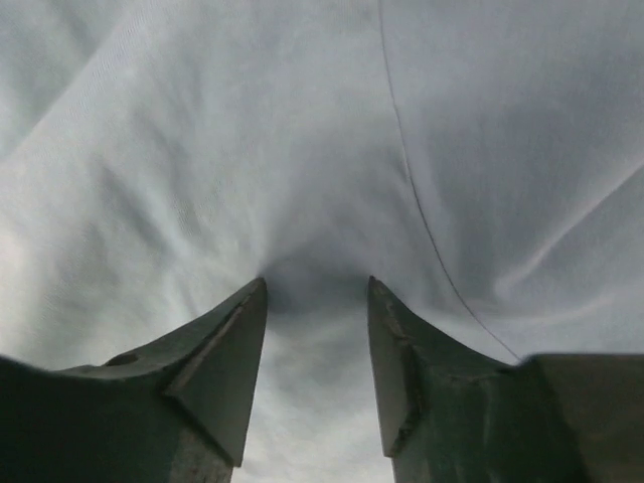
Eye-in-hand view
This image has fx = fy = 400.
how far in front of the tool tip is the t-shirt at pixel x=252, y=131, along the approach Approximately 29 millimetres.
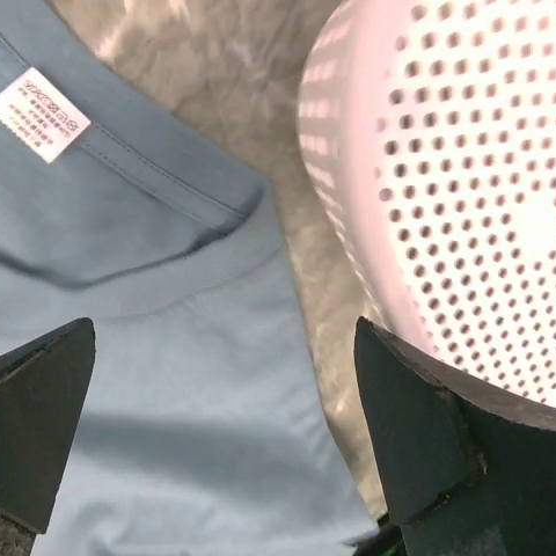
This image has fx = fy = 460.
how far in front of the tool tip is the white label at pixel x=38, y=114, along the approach Approximately 65 millimetres.
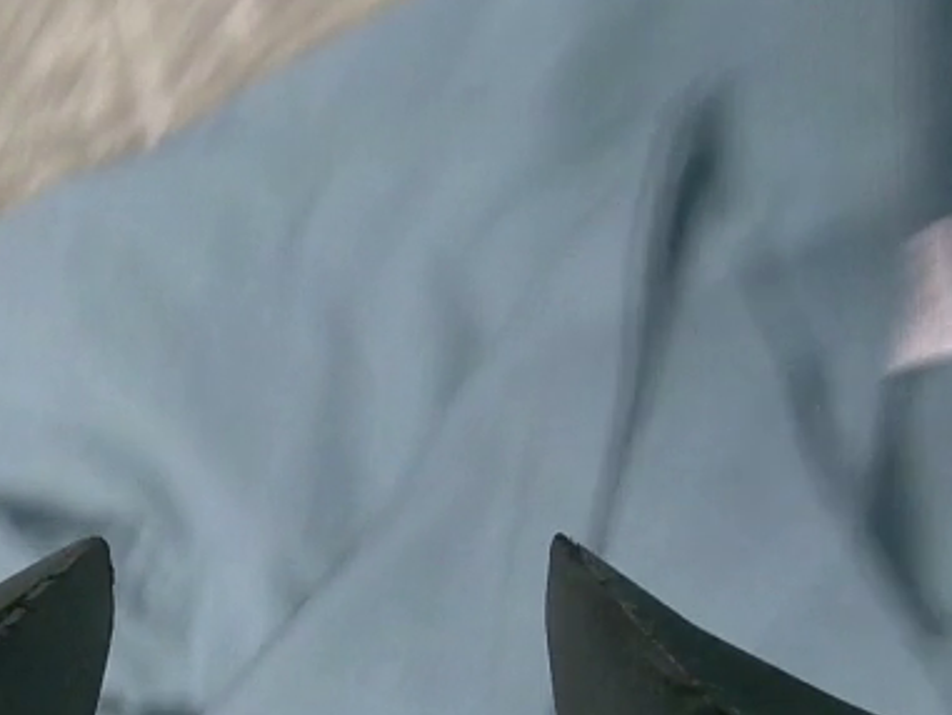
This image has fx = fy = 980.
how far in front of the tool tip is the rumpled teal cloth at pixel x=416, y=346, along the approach Approximately 97 millimetres.
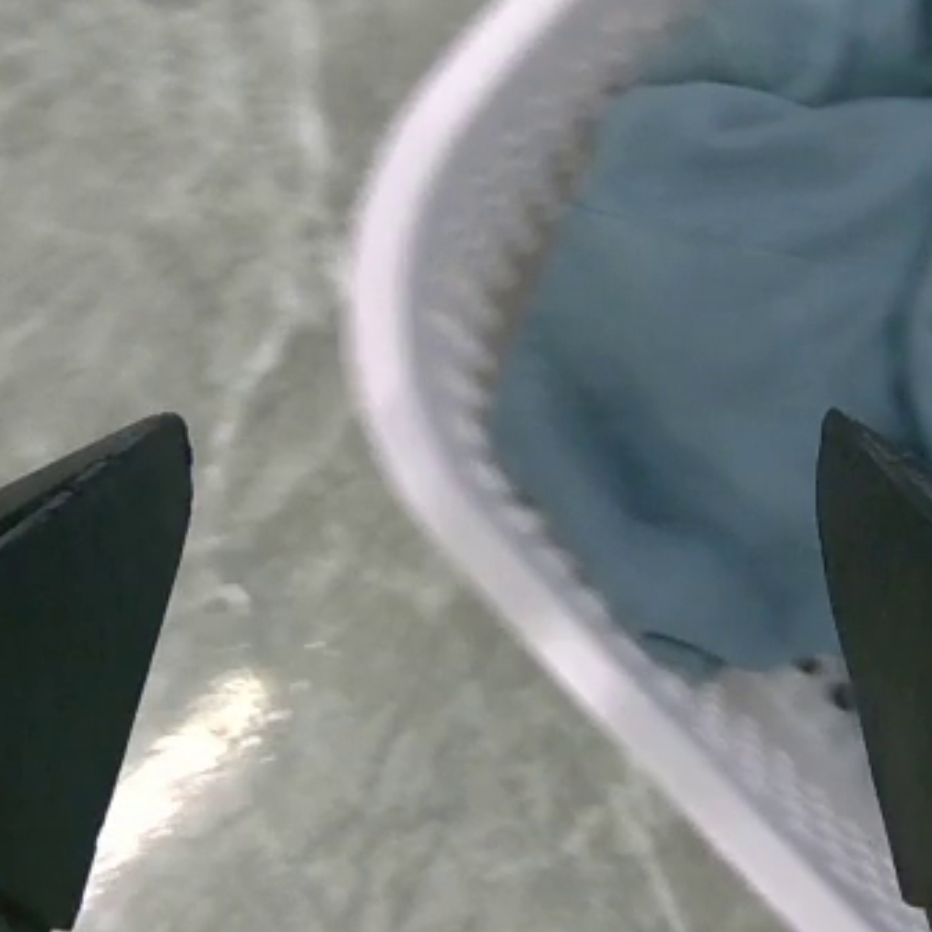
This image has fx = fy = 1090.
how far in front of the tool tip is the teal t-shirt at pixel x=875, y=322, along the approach Approximately 73 millimetres.
